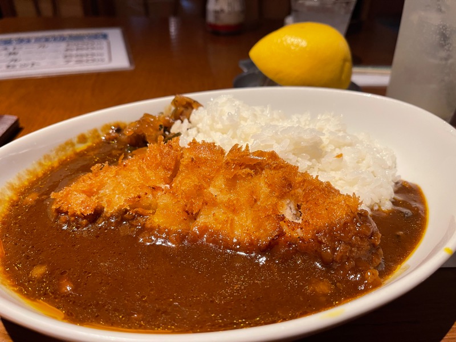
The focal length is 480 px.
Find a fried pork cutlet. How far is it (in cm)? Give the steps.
Location: (222, 203)
Edges: (51, 194), (375, 226)
Span in pixels = √((375 − 51)² + (226 − 194)²) = 326 px
Actual span ≈ 16.0 cm
Distance = focal length × actual span ÷ span in pixels = 480 × 16.0 ÷ 326 = 23.6 cm
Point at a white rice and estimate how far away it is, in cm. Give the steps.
Location: (300, 145)
Edges: (194, 111), (399, 178)
Span in pixels = √((399 − 194)² + (178 − 111)²) = 216 px
Actual span ≈ 12.8 cm
Distance = focal length × actual span ÷ span in pixels = 480 × 12.8 ÷ 216 = 28.4 cm
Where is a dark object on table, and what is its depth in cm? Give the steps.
Location: (260, 77)
Edges: (237, 75), (360, 88)
Span in pixels = √((360 − 237)² + (88 − 75)²) = 124 px
Actual span ≈ 10.4 cm
Distance = focal length × actual span ÷ span in pixels = 480 × 10.4 ÷ 124 = 40.3 cm
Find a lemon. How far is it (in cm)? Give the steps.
Location: (304, 56)
Edges: (251, 49), (351, 61)
Span in pixels = √((351 − 251)² + (61 − 49)²) = 101 px
Actual span ≈ 7.2 cm
Distance = focal length × actual span ÷ span in pixels = 480 × 7.2 ÷ 101 = 34.2 cm
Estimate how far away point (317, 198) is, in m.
0.233
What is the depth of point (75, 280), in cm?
22.0
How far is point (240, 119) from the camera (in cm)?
30.8
